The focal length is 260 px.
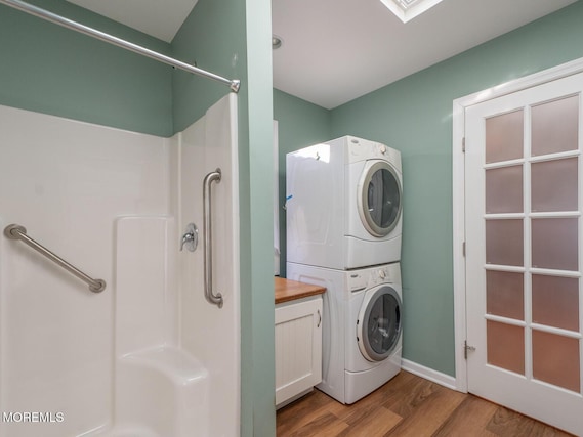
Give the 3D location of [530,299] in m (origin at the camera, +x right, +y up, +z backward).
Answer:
(1.47, -0.50, -1.62)

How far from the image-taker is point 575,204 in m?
1.47

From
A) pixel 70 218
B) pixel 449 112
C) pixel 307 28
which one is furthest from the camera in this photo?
pixel 449 112

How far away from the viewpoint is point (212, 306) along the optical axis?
4.02ft

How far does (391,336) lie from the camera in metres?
2.01

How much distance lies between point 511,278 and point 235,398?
1795 mm

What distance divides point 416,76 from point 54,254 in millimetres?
2721

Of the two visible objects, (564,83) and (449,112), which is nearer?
(564,83)

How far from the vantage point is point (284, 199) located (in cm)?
239

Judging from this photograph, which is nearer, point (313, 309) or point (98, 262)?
point (98, 262)

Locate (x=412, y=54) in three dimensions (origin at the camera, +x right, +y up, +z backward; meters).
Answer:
(0.89, 1.20, -1.92)

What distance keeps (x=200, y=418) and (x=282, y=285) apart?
0.92 m

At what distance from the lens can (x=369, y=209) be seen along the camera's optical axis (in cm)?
184

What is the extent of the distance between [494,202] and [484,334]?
0.90 m

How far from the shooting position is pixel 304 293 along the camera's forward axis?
1.70 metres

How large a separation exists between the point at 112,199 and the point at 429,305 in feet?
7.62

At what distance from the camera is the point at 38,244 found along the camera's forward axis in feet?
4.03

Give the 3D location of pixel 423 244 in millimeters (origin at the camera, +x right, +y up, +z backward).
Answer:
(1059, -206, -2091)

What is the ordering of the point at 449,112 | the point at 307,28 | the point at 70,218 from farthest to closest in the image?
the point at 449,112 → the point at 307,28 → the point at 70,218

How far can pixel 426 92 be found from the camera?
2076 mm

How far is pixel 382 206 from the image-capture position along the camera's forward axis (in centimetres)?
196

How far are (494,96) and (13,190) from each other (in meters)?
2.79
